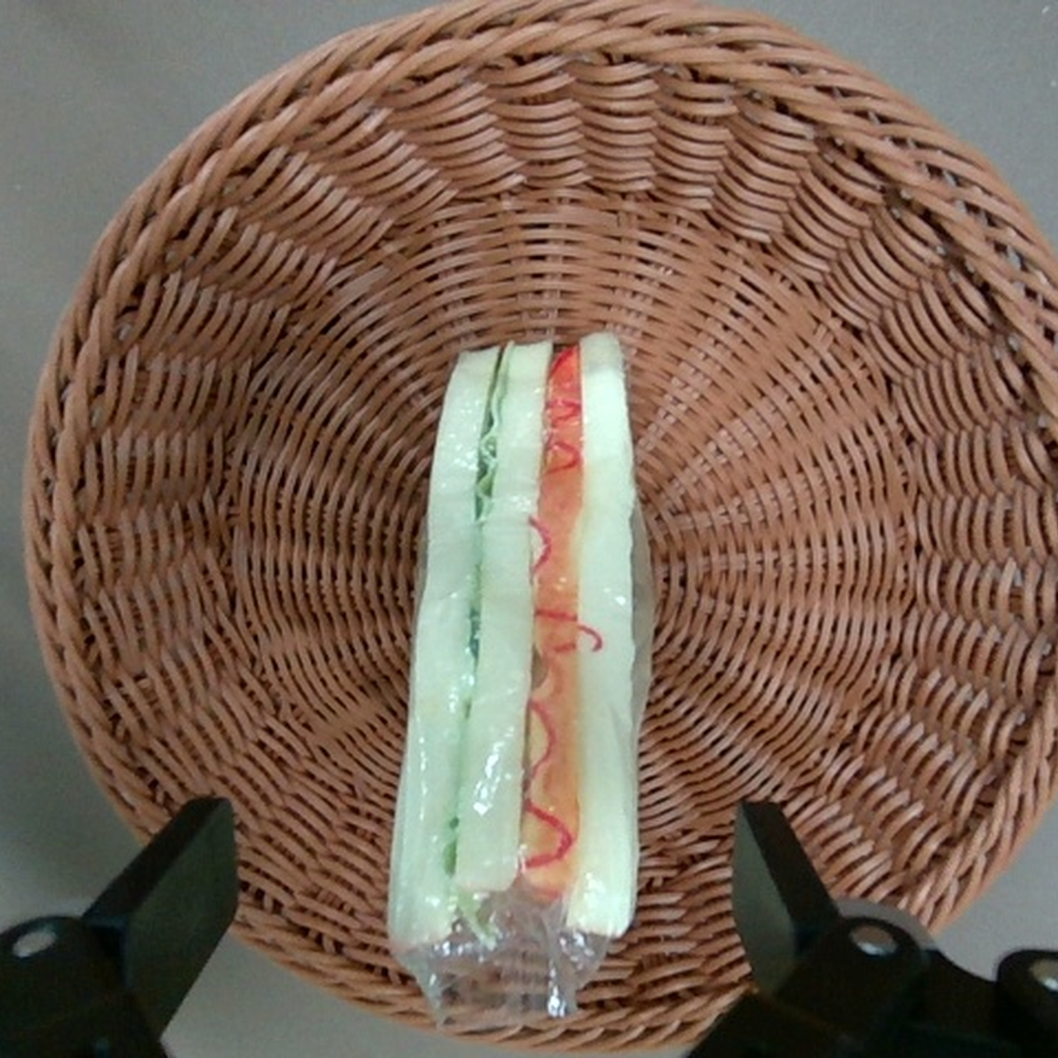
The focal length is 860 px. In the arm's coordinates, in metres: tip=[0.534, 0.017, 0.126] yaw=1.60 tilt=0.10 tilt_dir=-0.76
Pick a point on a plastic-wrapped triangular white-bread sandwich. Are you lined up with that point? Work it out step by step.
Plastic-wrapped triangular white-bread sandwich: pixel (516, 664)
Spot straight below the gripper: (498, 786)
Gap right in the picture ≈ 0.003 m
Gap up in the picture ≈ 0.019 m
Picture right, in the arm's axes = (cos(yaw), sin(yaw)) = (cos(1.60), sin(1.60)) = (-0.029, 1.000)
Picture up, in the arm's axes = (-sin(yaw), cos(yaw)) = (-1.000, -0.029)
Move = gap right × picture right + gap up × picture up = 0.003 × (-0.029, 1.000) + 0.019 × (-1.000, -0.029) = (-0.019, 0.002) m
Target = tip + move = (0.534, 0.017) + (-0.019, 0.002) = (0.515, 0.019) m
Length of the move = √((-0.019)² + 0.002²) = 0.019 m
Lined up (within 0.02 m)? 0.019 < 0.02, so yes
